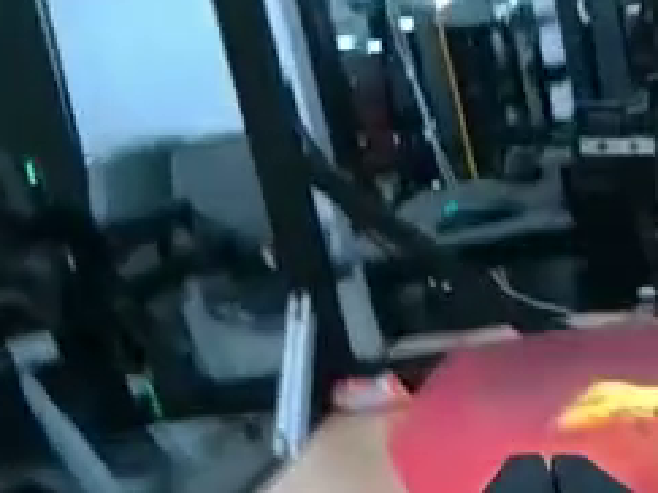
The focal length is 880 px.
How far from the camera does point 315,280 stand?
81.2cm

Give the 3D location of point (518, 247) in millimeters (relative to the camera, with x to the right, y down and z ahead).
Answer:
(262, 1, 1194)

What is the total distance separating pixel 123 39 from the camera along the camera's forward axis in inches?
113.85

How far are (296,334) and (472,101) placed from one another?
121.36 inches

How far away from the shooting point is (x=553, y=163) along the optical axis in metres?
1.180

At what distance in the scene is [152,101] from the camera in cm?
297.6

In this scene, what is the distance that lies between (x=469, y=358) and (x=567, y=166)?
1.892ft

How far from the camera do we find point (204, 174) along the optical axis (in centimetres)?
367.8

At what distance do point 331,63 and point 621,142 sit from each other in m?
3.452

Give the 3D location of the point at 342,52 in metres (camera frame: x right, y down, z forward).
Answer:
(0.076, -0.823, 3.917)

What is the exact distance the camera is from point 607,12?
349.9cm

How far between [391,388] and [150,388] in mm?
296

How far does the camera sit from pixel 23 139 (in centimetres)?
254.8

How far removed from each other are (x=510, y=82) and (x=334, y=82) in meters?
0.775

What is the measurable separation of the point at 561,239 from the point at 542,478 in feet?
3.684

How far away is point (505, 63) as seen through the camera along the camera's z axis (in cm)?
365.3

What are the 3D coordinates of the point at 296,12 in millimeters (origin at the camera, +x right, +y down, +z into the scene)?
(-116, -972, 3870)

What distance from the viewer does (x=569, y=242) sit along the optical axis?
3.854 feet
